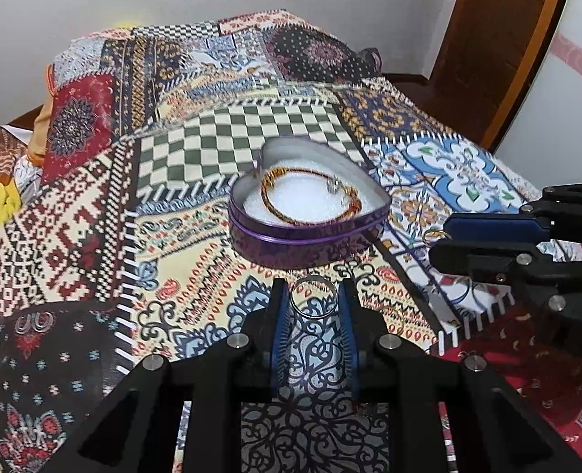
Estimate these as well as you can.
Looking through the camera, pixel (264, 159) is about 0.19 m away.
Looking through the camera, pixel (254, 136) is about 0.25 m away.
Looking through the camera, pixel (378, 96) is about 0.35 m away.
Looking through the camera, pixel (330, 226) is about 0.15 m away.
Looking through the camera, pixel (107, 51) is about 0.39 m away.
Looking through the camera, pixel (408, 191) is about 0.23 m away.
